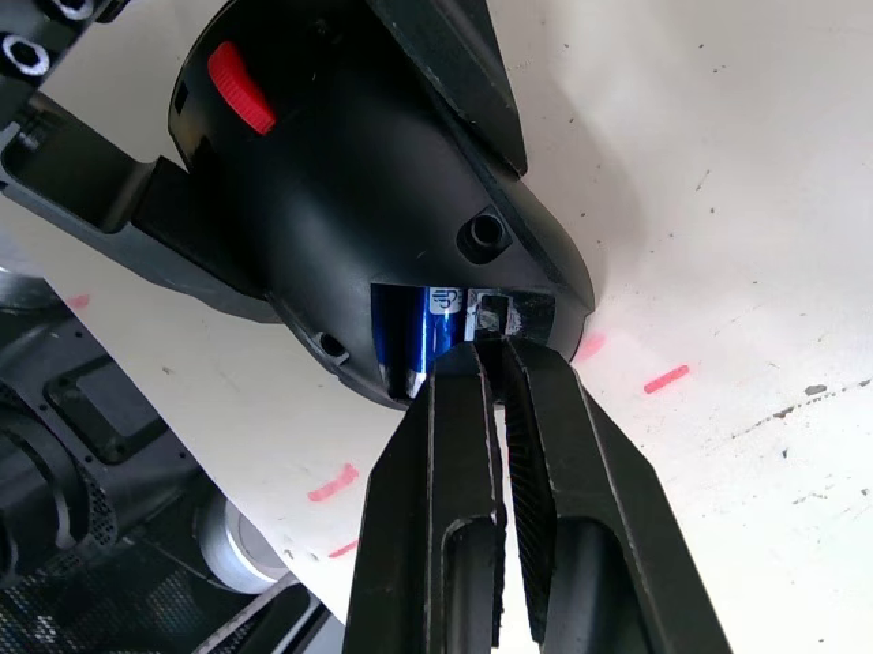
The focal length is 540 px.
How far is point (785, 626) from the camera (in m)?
0.145
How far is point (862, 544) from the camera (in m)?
0.133
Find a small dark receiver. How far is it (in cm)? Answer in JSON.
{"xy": [495, 314], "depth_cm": 11.4}
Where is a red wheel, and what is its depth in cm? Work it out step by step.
Location: (239, 82)
Endpoints: (216, 50), (265, 134)
Apparent span = √((265 - 216)² + (134 - 50)²) = 97 px
Real span ≈ 1.9 cm
Distance = focal length × real span / apparent span = 540 × 1.9 / 97 = 10.6 cm
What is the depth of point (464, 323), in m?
0.117
